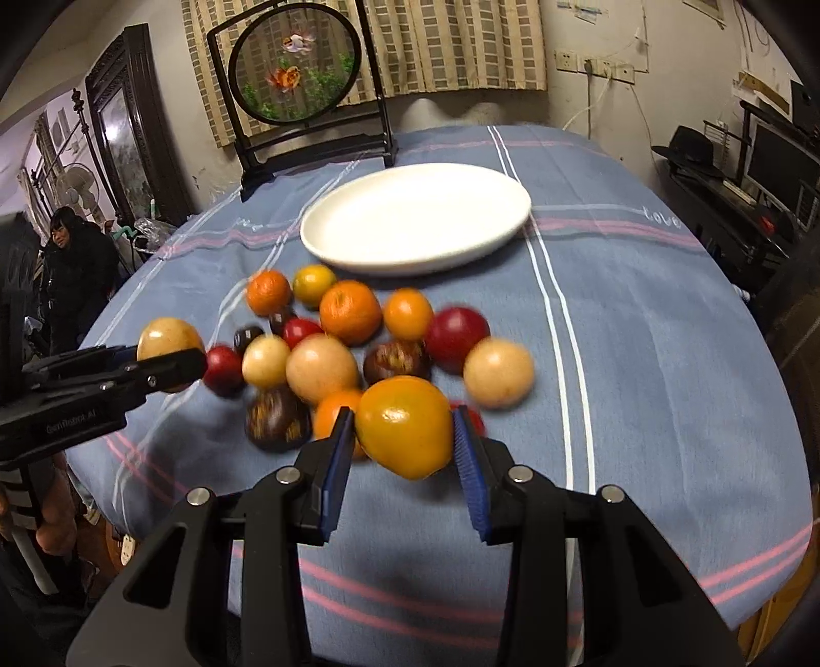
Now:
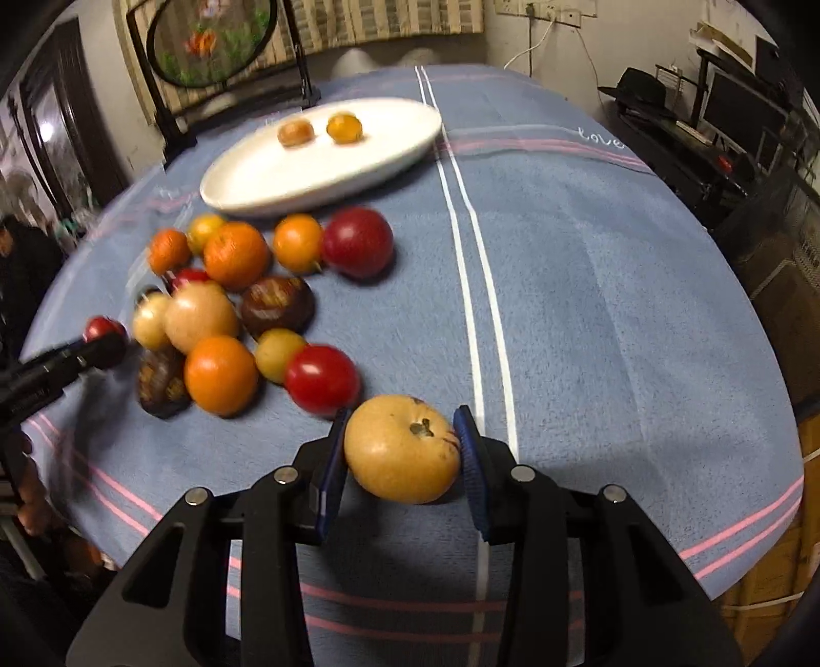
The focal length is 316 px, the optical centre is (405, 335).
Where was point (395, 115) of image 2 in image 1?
[482, 185]
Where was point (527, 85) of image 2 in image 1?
[593, 154]
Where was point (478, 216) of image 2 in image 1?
[566, 301]
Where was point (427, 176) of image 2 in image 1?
[519, 255]
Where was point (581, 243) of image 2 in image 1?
[648, 329]
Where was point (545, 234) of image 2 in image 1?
[620, 320]
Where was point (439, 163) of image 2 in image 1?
[529, 243]
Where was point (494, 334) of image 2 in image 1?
[581, 406]
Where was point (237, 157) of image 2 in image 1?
[330, 206]
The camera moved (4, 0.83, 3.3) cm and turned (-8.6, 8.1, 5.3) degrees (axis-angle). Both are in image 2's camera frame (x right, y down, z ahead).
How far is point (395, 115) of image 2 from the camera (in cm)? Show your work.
In image 1: (482, 185)
Lens distortion: too large to triangulate
Depth ≈ 30.6 cm
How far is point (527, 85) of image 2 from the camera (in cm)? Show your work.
In image 1: (593, 154)
Lens distortion: too large to triangulate
Depth ≈ 39.6 cm
